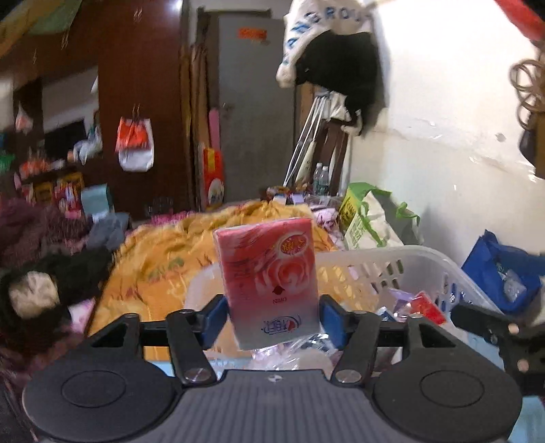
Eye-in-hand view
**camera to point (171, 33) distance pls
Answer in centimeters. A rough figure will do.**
Around 147 cm

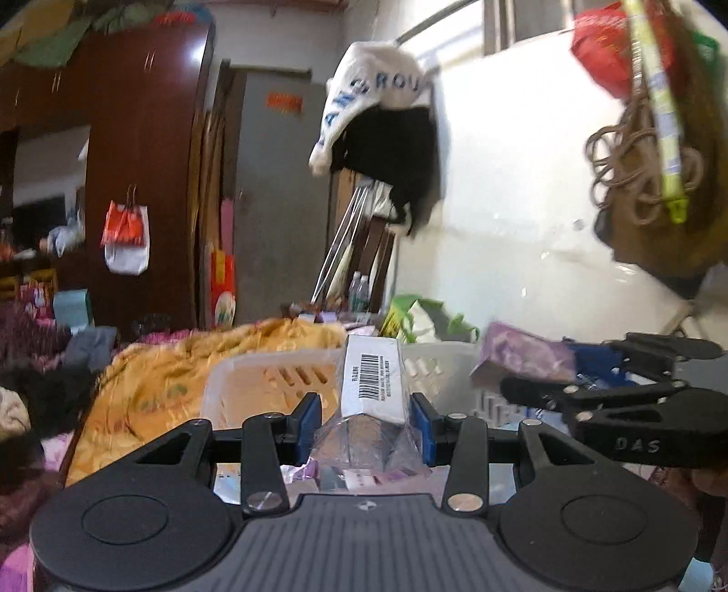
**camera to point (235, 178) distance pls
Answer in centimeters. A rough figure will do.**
Around 226 cm

